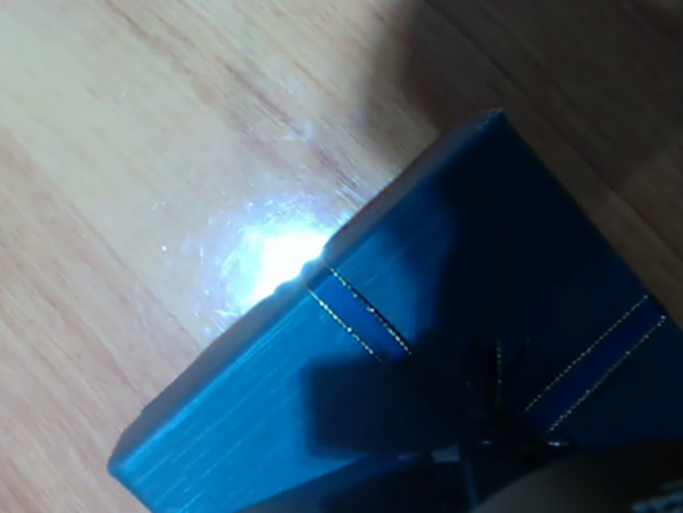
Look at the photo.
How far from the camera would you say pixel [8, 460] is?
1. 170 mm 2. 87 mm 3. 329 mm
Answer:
3
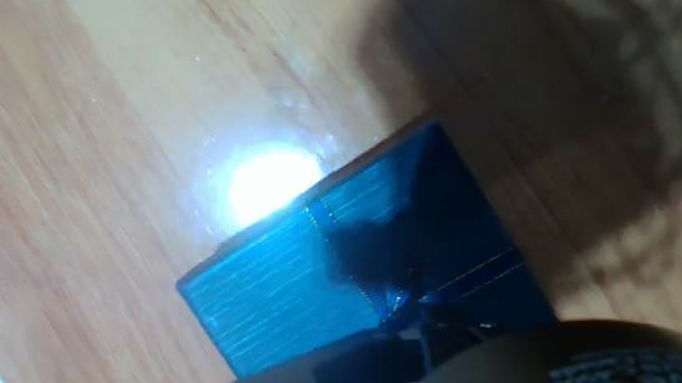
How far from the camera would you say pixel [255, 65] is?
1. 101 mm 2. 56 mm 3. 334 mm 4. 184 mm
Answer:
3
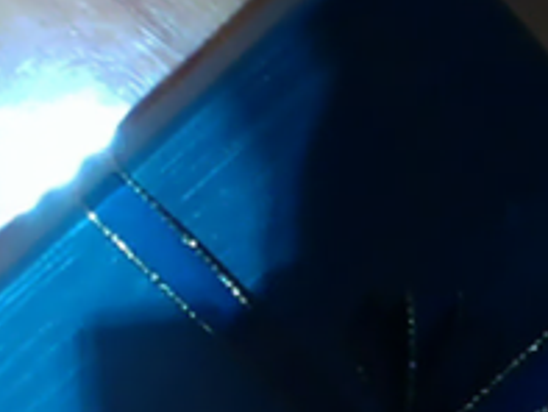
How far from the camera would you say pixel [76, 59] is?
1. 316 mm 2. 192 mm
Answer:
1
